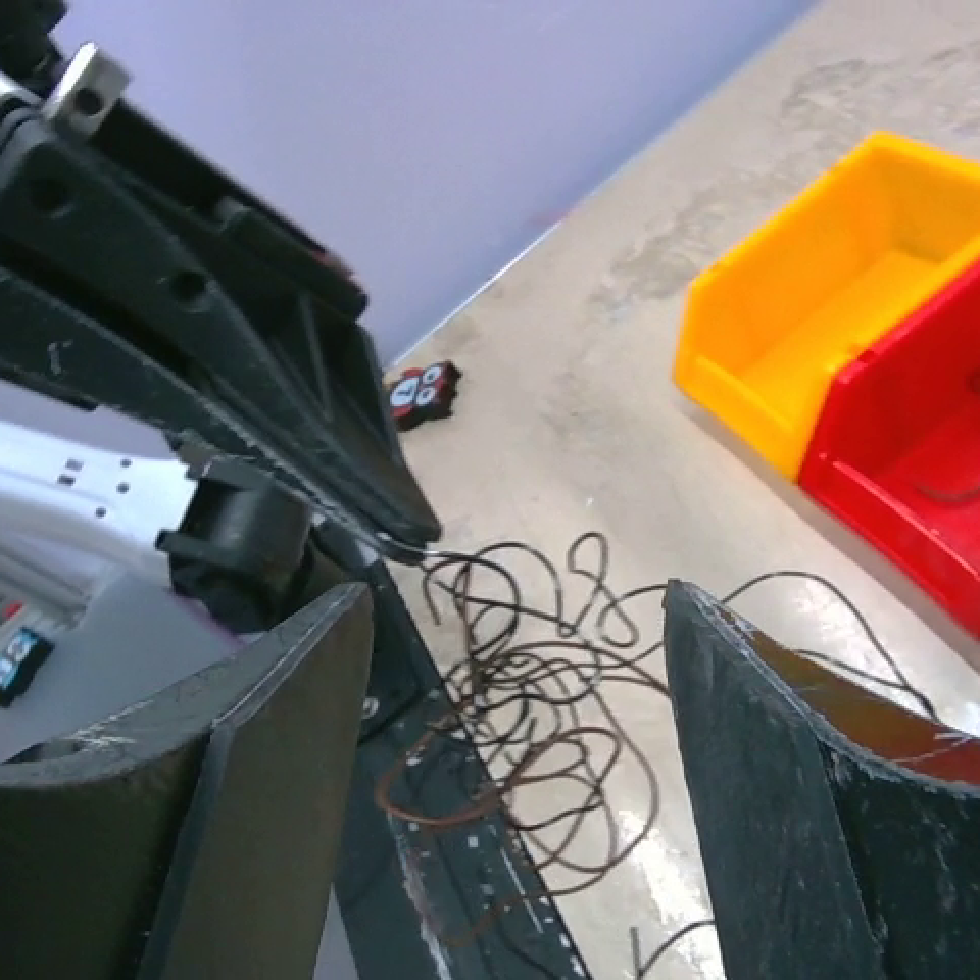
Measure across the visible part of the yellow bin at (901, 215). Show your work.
True size ~ 18.3 cm
Edges: (714, 414), (949, 153)
Size in pixels = sqrt((949 - 714)**2 + (414 - 153)**2) = 351 px
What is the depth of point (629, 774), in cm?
40.8
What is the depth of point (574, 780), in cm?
42.1
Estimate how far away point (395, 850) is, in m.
0.447
